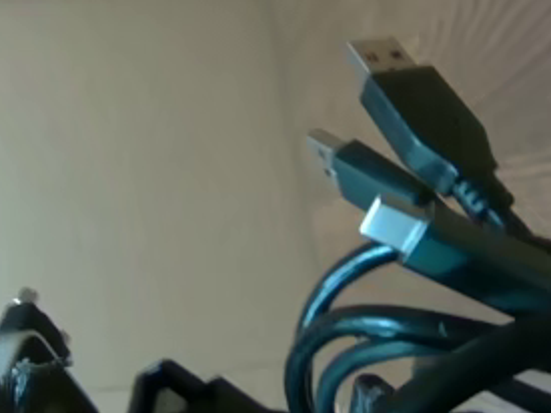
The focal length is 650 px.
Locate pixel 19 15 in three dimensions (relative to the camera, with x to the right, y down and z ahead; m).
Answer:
(-0.413, -0.308, 0.987)

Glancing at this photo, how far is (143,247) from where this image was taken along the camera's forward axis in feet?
3.277

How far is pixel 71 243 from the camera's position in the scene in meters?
0.983

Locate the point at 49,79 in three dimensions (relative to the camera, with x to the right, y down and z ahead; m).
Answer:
(-0.361, -0.202, 0.990)

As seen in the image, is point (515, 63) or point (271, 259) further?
point (271, 259)

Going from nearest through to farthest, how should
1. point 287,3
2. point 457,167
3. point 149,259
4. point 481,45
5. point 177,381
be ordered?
1. point 457,167
2. point 177,381
3. point 481,45
4. point 287,3
5. point 149,259

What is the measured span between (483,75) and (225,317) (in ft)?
2.086

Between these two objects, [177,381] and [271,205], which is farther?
[271,205]

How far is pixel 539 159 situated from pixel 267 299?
2.081ft

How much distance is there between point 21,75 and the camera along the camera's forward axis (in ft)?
3.226

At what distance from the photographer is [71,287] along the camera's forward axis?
980mm

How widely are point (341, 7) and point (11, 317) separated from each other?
0.639 metres

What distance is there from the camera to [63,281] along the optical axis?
3.212 ft

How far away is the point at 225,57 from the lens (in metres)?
1.033

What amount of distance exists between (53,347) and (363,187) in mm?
89

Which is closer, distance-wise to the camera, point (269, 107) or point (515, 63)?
point (515, 63)

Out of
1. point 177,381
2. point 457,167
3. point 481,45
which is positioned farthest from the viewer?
point 481,45

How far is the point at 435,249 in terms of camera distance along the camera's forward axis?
10.9 cm

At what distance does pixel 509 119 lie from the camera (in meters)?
0.459

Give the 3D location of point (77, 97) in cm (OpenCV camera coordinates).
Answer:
(-31.6, -17.3, 99.6)

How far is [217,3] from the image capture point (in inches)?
40.79

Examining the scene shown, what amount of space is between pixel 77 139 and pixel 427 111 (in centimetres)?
93.3

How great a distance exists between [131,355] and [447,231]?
94.5 centimetres
